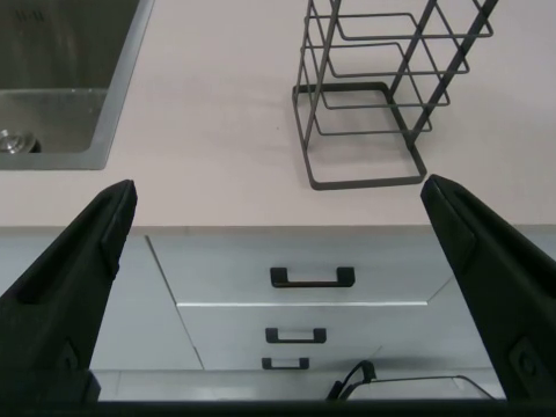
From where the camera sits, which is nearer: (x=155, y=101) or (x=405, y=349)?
(x=155, y=101)

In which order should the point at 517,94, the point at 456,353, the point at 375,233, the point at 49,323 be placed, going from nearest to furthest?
the point at 49,323, the point at 375,233, the point at 517,94, the point at 456,353

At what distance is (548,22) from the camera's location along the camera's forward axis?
63.5cm

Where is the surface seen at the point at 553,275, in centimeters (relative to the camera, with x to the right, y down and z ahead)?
(6.1, 1.5, 8.8)

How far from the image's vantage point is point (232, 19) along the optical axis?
23.01 inches

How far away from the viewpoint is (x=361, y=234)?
0.349 metres

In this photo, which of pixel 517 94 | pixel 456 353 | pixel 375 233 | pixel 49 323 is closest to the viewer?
pixel 49 323

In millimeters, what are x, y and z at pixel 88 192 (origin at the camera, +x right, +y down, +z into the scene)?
(-180, -15, 351)

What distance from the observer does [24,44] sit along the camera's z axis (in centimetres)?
63.7

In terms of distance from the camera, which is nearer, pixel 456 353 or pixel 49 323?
pixel 49 323

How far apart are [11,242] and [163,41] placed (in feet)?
1.128

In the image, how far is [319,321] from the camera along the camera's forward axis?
538 mm

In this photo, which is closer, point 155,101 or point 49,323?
point 49,323

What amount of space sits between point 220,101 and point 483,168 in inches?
11.63

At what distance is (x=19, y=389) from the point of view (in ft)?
0.201

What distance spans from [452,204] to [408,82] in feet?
1.427

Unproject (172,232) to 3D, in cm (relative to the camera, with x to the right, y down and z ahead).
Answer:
(-9.5, 2.1, 33.4)

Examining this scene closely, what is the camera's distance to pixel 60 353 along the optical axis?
74 millimetres

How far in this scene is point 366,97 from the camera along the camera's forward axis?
1.539 ft

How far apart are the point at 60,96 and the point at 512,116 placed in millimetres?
714

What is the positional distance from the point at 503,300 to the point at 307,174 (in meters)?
0.288

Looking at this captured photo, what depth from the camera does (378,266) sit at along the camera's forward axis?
40.6cm

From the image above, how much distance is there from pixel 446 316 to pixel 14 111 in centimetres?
79.3
